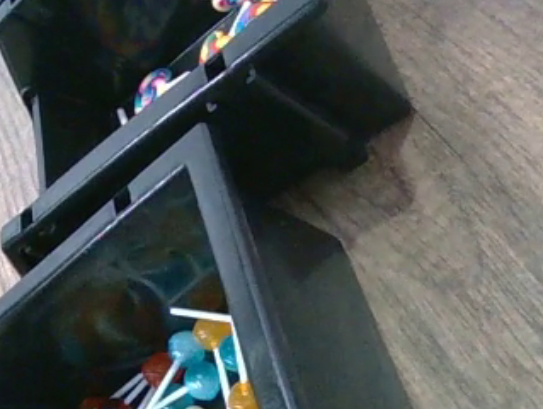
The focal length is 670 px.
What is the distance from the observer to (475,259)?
20.6 cm

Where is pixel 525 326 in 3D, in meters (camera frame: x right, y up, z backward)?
(0.072, -0.035, -0.191)

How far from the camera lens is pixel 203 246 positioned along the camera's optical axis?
0.706ft

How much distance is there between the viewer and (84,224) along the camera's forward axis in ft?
0.71

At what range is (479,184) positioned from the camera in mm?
212

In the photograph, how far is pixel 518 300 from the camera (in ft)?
0.64

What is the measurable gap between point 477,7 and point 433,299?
10.1 cm

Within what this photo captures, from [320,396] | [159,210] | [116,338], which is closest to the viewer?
[320,396]

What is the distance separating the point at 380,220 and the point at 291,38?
0.08m

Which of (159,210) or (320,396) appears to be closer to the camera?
(320,396)

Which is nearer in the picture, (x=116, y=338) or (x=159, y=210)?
(x=159, y=210)

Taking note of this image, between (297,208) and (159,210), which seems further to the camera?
(297,208)

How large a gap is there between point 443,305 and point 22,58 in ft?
0.69

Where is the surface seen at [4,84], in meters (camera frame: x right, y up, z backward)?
(-0.180, 0.081, -0.441)

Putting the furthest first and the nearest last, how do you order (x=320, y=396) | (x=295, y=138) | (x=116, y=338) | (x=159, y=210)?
(x=116, y=338) > (x=295, y=138) > (x=159, y=210) > (x=320, y=396)

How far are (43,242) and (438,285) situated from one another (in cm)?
13.2

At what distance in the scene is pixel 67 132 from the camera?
31.4 centimetres

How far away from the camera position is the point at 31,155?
391 millimetres

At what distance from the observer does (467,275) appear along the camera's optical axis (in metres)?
0.21

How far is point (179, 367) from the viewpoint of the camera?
251mm

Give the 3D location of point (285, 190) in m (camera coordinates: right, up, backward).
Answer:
(0.005, 0.005, -0.249)

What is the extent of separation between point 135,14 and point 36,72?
0.06 meters

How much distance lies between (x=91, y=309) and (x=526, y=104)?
0.519 ft
